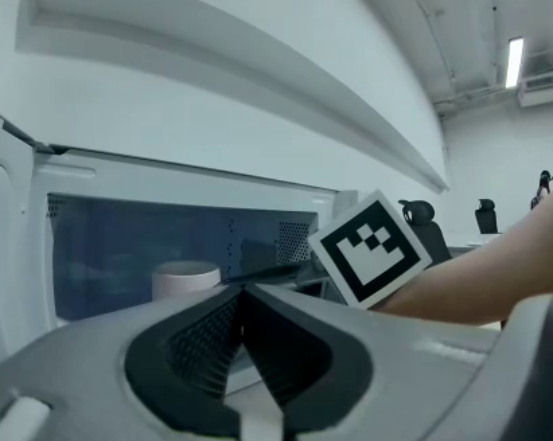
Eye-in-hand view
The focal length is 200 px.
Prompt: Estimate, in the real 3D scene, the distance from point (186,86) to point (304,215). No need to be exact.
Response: 49 cm

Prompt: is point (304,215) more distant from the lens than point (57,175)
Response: yes

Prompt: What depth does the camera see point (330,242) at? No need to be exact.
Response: 15 cm

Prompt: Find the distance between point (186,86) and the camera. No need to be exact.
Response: 45 cm

